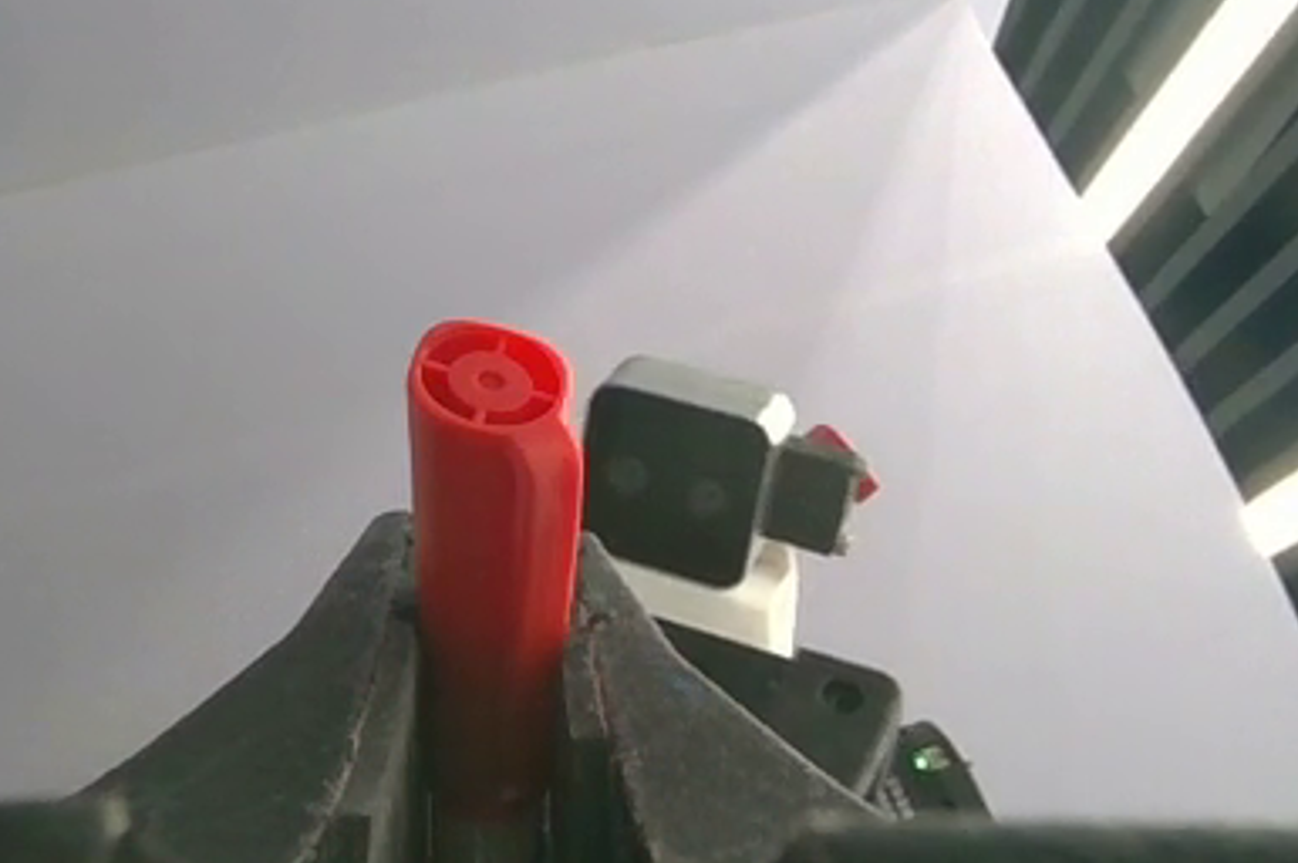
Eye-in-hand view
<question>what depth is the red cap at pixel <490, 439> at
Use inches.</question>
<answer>I'd estimate 3.9 in.</answer>
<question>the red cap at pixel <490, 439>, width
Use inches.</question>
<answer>0.5 in, roughly.</answer>
